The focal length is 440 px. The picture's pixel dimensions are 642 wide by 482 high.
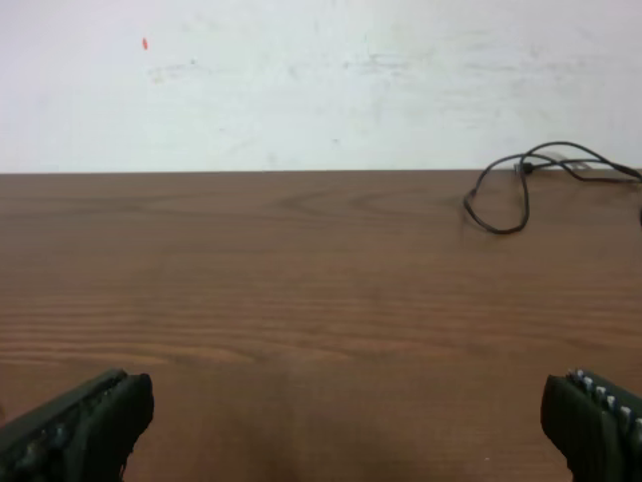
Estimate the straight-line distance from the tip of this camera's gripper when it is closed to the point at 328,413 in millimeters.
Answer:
205

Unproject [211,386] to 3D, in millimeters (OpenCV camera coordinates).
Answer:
(-75, 101, 306)

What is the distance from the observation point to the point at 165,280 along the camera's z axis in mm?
414

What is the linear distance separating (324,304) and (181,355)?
0.12 m

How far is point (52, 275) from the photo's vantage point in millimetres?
425

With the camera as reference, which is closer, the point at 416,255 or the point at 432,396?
the point at 432,396

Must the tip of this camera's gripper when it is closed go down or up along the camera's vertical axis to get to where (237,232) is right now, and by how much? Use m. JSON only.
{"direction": "up", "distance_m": 0.043}

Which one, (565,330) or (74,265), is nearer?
(565,330)

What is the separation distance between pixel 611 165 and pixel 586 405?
0.66 m

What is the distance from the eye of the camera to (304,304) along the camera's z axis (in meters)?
0.38

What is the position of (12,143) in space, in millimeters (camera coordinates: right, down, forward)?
(-418, -132, 616)

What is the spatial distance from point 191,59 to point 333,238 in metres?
0.30

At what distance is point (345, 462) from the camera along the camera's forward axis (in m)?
0.26

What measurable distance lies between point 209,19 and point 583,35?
466 millimetres

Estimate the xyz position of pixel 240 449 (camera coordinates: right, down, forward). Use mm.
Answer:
(-49, 126, 265)

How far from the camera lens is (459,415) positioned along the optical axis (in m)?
0.28

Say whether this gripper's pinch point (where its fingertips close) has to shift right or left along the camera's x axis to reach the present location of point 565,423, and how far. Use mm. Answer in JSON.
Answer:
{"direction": "right", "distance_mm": 43}

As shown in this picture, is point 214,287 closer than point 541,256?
Yes

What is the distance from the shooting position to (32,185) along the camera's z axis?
0.60 meters

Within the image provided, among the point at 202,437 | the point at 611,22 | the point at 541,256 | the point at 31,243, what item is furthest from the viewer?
the point at 611,22

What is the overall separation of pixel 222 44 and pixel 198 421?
444mm

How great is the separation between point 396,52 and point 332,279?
31.5cm

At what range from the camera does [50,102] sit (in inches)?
23.06

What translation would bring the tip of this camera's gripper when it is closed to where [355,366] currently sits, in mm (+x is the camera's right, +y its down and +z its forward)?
(20, 57, 221)

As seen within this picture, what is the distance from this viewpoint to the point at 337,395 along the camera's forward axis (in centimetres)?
29.5

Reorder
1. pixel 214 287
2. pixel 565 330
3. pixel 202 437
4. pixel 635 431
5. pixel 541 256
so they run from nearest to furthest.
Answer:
1. pixel 635 431
2. pixel 202 437
3. pixel 565 330
4. pixel 214 287
5. pixel 541 256

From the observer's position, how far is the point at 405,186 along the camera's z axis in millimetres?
572
